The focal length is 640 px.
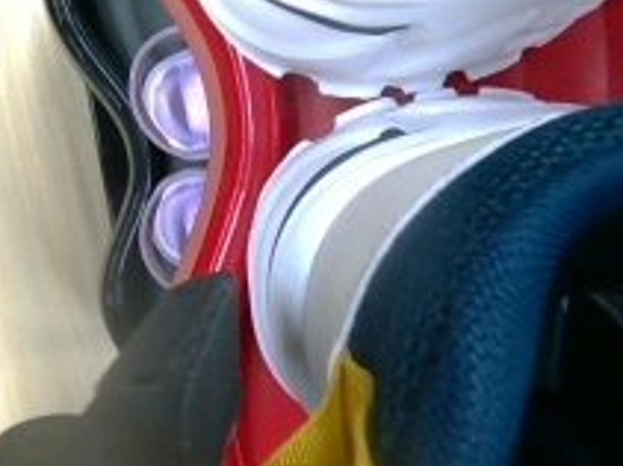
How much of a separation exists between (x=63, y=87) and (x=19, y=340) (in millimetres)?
169

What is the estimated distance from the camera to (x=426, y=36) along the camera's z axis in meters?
0.126

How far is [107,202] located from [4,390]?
0.142 metres

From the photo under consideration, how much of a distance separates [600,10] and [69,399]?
1.349 feet

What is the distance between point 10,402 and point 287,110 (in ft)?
1.205

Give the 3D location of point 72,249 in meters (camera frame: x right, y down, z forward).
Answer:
(-0.159, 0.012, 0.437)

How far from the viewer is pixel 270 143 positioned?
151 mm

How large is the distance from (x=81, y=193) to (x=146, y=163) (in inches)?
4.55

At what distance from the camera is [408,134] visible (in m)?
0.137

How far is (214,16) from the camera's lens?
0.447ft

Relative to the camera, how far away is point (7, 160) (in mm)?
422

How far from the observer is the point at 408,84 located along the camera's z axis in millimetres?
141

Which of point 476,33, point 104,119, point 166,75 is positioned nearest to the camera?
point 476,33

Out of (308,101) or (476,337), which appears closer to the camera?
(476,337)

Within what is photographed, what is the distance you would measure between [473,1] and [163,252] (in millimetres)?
254

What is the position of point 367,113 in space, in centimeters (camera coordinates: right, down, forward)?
(1.3, -2.6, 14.4)

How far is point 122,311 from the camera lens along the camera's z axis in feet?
1.151

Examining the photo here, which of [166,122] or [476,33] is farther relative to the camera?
[166,122]

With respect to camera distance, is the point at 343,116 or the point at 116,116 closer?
the point at 343,116

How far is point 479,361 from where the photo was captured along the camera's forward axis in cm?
8.0

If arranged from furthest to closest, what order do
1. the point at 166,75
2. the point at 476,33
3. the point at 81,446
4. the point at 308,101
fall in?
the point at 166,75 > the point at 308,101 > the point at 476,33 > the point at 81,446

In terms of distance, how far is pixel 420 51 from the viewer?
5.15 inches

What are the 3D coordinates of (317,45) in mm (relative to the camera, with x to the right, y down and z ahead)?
(1, -37, 130)
